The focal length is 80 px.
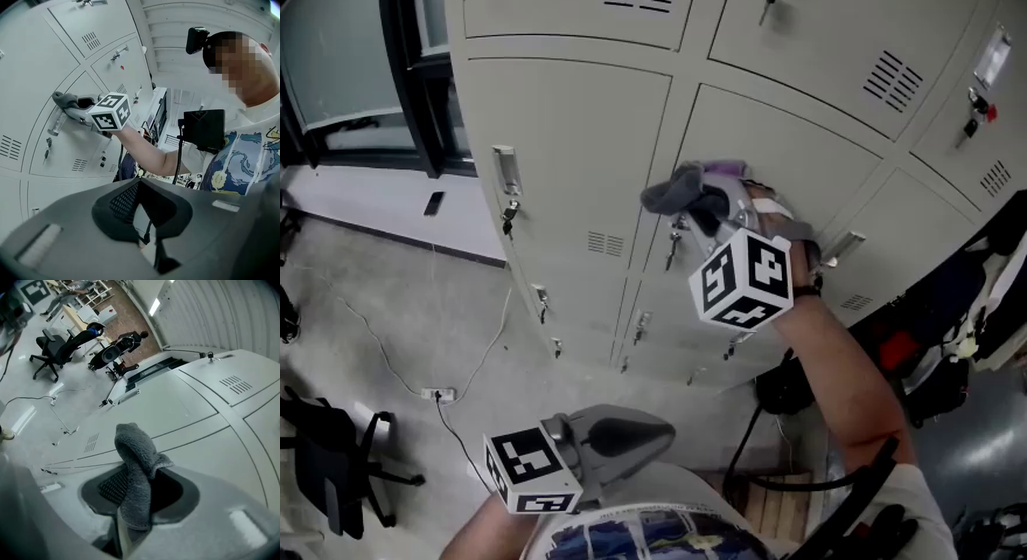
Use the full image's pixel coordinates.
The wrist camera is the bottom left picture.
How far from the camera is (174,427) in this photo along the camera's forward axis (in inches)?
5.69

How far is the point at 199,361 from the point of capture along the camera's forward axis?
261 millimetres

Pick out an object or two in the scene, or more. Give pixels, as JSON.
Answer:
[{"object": "cloth", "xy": [130, 499]}]

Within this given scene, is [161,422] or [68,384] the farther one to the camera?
[68,384]

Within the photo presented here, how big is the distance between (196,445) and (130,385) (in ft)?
10.941

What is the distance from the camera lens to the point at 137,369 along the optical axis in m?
3.432

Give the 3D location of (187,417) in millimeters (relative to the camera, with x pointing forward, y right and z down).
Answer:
(143, 89, -4)

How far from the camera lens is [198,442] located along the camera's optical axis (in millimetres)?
106

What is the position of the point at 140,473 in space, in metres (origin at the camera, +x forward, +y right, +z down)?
(0.078, 0.001, 0.056)

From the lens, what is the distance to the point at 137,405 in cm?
26.1

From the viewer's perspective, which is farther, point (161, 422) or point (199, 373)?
point (199, 373)

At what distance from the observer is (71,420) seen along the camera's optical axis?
111.2 cm

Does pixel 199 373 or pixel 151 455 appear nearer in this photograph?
pixel 151 455

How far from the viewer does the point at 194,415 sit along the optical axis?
5.41 inches

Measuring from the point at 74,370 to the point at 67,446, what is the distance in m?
1.986

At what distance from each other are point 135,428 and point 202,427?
0.109m

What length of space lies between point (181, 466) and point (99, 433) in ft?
0.857

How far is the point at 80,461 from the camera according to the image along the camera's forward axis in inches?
8.86
